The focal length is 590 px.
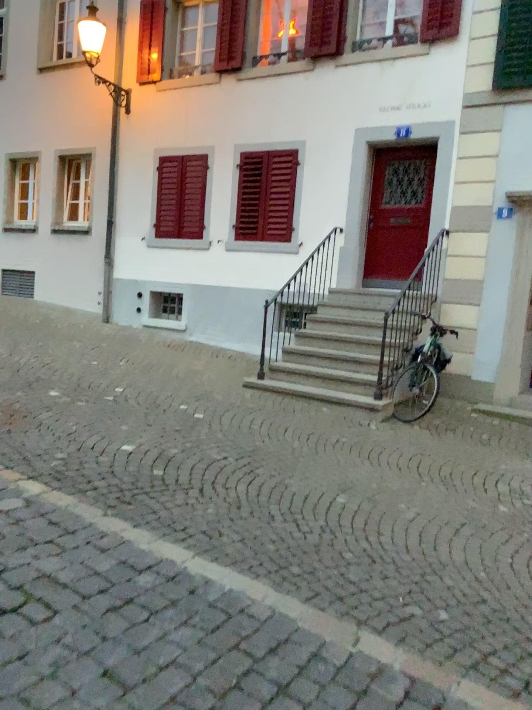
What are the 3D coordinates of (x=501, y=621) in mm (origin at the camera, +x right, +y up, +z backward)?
(1120, -1296, -2781)

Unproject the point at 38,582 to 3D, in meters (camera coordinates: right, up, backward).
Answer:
(-0.94, -0.98, -2.45)

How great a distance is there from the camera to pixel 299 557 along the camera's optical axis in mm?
3125

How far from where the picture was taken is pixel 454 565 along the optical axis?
327 cm

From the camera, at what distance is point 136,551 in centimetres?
288

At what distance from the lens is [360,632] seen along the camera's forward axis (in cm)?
252

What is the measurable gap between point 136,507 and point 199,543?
528 mm

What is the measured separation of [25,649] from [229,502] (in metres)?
1.81

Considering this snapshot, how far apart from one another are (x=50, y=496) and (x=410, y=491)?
254 centimetres

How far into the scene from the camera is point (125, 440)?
457 cm

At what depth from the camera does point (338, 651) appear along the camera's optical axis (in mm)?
2340

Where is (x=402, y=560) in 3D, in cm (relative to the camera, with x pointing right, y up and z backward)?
(76, -118, -326)

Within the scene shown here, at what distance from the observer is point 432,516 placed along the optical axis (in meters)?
3.95

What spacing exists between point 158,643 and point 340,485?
233 centimetres

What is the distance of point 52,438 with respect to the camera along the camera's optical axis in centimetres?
438

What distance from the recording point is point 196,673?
204 cm
